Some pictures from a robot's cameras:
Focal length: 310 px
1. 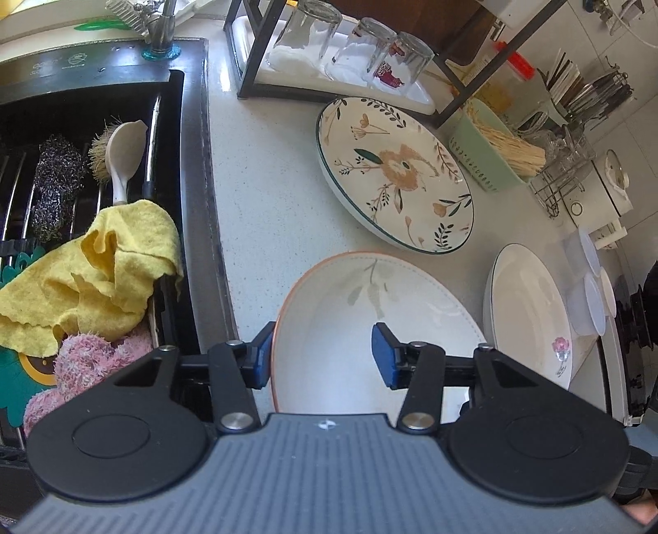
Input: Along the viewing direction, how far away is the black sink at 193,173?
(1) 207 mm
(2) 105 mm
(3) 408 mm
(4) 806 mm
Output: 1
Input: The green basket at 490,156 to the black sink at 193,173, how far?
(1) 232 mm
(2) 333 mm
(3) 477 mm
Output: 2
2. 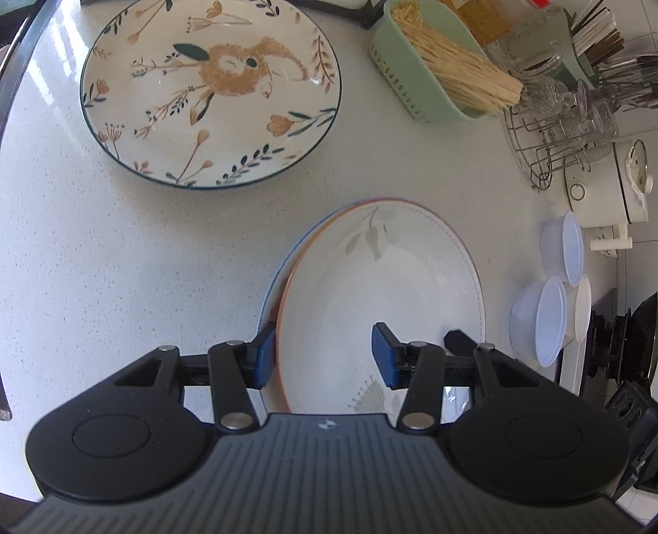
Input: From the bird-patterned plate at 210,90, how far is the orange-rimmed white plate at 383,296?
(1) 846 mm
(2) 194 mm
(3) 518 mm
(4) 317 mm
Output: 2
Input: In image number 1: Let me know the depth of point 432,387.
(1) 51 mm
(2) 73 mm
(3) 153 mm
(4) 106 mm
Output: 2
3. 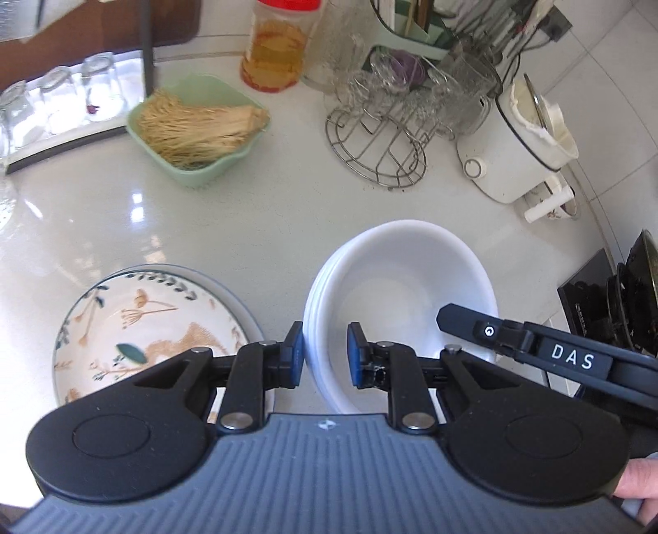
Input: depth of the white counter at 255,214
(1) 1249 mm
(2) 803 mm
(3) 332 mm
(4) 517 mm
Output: 3
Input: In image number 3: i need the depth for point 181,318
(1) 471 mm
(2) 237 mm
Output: 2
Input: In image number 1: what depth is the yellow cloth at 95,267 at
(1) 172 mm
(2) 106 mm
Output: 1
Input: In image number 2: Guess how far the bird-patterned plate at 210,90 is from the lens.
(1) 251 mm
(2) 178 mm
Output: 2
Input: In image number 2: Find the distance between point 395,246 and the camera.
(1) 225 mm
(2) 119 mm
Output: 1
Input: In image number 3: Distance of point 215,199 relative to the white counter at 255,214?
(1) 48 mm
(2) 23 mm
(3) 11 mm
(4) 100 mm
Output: 1
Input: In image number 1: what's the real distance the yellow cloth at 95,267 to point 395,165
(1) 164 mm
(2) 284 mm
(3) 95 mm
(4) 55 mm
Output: 2
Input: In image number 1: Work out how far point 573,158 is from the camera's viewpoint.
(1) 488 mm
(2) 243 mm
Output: 1
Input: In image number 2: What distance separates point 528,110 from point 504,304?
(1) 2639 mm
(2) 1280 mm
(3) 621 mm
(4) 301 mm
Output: 4
